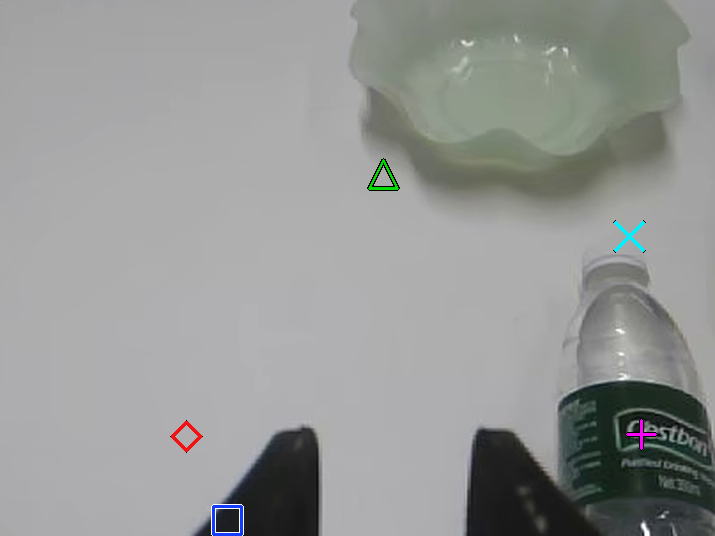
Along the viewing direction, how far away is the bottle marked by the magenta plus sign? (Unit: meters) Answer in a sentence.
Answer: That's 0.342m.
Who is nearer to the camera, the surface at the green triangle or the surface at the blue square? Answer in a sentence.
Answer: The surface at the blue square is nearer.
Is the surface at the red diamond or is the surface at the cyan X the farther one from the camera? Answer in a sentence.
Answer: That's the surface at the cyan X.
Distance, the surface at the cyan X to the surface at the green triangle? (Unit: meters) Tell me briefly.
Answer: 0.151m or so.
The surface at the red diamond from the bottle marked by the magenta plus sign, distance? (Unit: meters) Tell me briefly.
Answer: Just about 0.206m.
